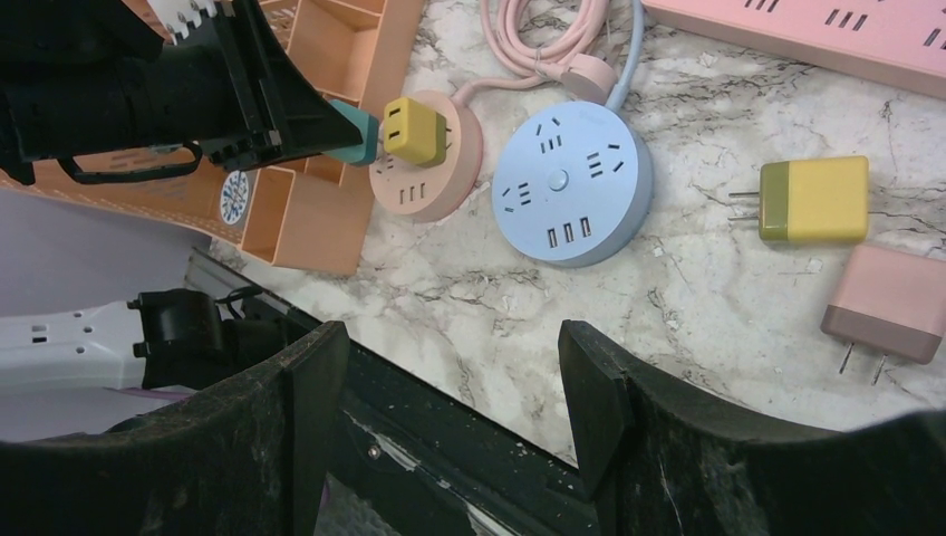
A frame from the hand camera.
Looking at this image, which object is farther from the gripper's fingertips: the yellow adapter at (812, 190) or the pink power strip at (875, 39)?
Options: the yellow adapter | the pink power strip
the pink power strip
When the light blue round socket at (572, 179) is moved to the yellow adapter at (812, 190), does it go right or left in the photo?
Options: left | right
right
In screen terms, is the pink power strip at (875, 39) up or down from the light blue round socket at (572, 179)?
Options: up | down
up
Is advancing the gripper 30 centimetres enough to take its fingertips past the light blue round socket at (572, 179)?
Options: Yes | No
Yes
